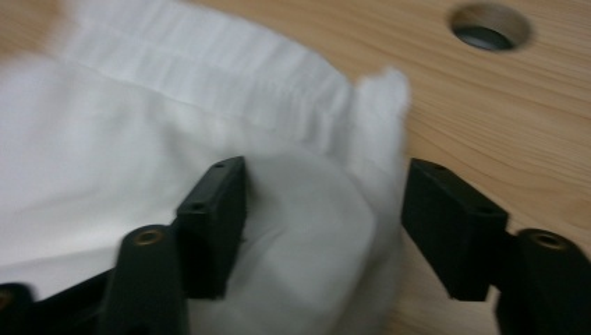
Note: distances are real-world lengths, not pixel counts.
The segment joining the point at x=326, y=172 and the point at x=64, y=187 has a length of 11 cm.
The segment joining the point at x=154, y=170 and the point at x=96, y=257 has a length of 4 cm.
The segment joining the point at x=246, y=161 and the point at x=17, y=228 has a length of 9 cm.
